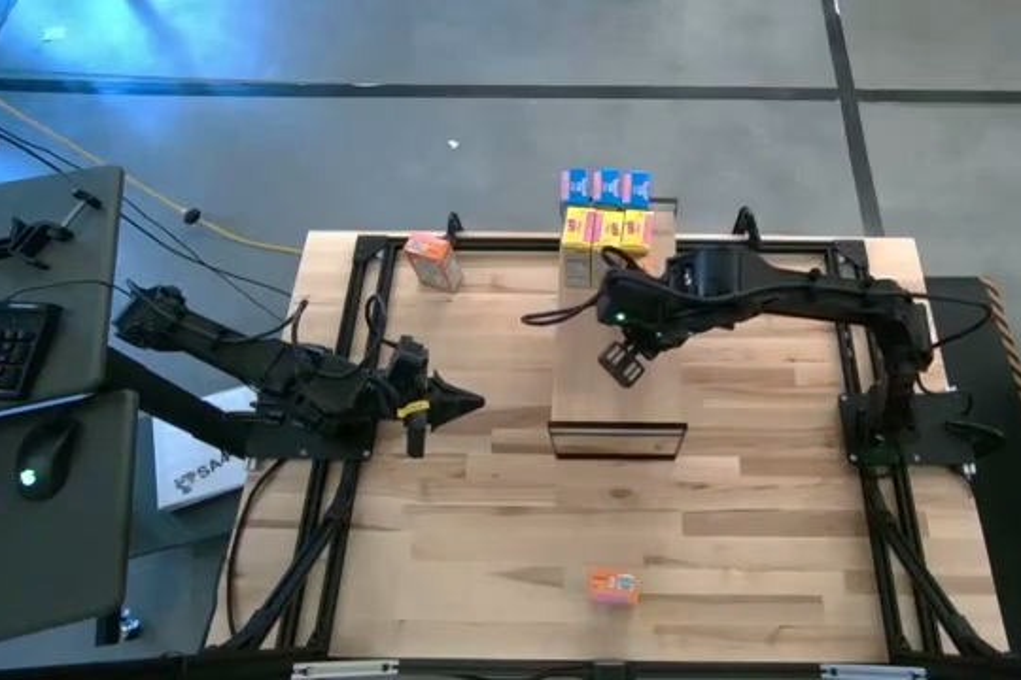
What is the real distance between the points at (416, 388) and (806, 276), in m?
0.519
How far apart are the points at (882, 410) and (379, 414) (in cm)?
71.1
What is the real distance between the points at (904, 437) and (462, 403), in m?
0.669
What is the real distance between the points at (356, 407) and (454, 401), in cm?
12.2
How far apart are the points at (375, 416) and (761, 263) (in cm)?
51.1
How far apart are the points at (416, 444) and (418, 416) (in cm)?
3.5
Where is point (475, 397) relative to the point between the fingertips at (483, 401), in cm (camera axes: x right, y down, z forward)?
-0.9, -0.6, -0.6
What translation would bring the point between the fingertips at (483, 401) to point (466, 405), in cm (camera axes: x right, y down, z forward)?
-2.0, 0.3, -1.7
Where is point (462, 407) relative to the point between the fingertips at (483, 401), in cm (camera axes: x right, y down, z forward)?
-2.5, 0.6, -1.8
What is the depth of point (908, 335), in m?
0.653
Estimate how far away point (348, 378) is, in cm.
69.2
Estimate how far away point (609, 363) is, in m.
0.750
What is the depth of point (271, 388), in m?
0.735
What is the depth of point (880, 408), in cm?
89.9
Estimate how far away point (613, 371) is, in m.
0.753
